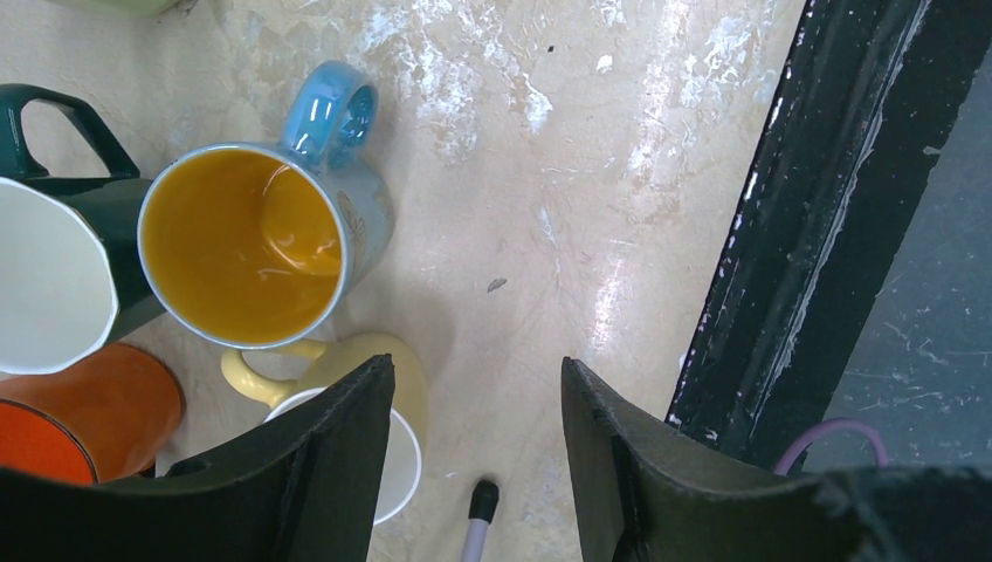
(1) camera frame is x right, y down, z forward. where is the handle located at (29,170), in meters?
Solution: (-0.197, -0.048, 0.207)
